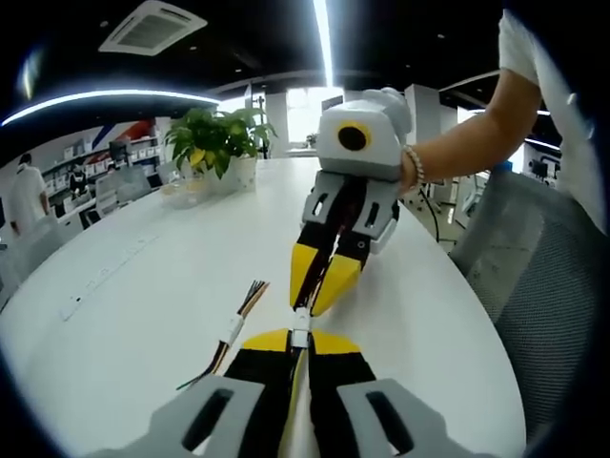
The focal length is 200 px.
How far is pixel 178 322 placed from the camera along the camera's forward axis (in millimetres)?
172

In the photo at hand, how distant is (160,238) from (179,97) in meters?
5.968

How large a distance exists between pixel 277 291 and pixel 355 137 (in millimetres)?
174

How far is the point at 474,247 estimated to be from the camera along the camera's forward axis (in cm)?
22.8

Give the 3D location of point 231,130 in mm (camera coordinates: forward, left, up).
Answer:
(530, 220, 329)

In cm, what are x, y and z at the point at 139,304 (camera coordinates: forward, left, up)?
(18.5, 21.0, -8.7)

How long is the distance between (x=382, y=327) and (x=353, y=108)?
19.5 cm

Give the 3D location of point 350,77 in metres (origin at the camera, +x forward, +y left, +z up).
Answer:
(3.786, -1.196, 4.001)

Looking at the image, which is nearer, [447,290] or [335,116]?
[335,116]

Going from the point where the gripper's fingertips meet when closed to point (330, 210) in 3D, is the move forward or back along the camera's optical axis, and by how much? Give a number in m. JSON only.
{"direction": "forward", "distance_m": 0.046}

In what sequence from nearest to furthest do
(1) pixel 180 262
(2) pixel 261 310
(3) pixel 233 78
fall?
(2) pixel 261 310, (1) pixel 180 262, (3) pixel 233 78

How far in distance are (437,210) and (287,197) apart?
302.9 cm

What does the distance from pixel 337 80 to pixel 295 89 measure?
118.0 cm

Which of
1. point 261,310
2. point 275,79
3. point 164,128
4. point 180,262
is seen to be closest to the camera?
point 261,310

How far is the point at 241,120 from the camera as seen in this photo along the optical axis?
53.3cm

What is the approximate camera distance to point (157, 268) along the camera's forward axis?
259mm

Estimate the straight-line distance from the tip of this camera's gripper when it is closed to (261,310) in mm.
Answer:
84

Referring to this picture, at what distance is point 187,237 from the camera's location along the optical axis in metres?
0.358

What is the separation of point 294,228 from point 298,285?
0.233m

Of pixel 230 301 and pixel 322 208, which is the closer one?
pixel 322 208

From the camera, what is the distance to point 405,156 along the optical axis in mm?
200

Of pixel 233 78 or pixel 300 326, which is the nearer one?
pixel 300 326

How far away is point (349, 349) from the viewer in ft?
0.262

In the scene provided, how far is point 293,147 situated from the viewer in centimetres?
504.0

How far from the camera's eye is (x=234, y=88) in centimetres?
435.3

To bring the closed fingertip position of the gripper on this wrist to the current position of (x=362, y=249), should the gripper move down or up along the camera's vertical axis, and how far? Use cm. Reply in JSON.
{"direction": "up", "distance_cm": 4.2}

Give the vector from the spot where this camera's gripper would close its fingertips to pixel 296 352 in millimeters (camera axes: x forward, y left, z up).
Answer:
(-12, 1, -22)
